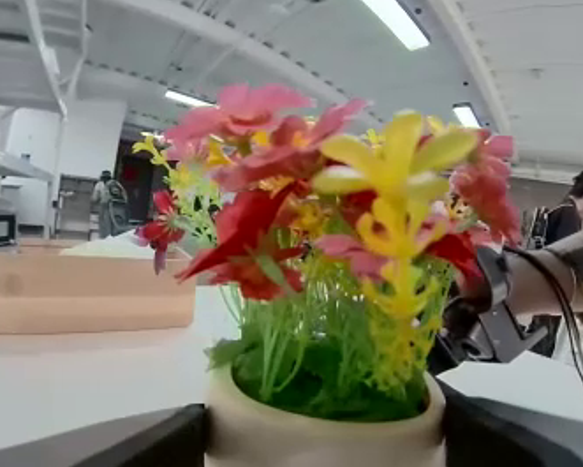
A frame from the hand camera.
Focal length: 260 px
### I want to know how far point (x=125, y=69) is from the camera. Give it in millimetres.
3541 millimetres

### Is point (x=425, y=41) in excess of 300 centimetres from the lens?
no

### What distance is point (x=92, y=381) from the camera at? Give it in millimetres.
169 millimetres

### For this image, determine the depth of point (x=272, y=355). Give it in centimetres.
9.5 centimetres

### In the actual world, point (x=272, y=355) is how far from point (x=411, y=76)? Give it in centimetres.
352.3 centimetres

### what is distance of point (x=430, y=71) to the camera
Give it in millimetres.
2517 millimetres

